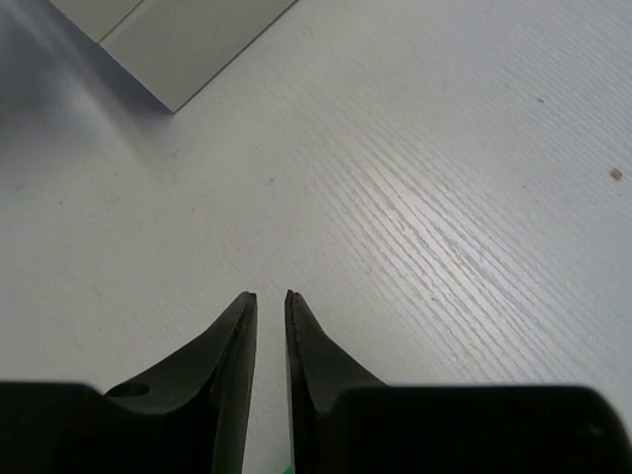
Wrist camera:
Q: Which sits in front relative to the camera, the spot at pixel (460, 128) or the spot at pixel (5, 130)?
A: The spot at pixel (460, 128).
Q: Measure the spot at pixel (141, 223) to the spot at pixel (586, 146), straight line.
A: 26.4 cm.
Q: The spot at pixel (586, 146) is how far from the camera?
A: 26.2 cm.
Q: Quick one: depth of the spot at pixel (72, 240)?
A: 31.3 cm.
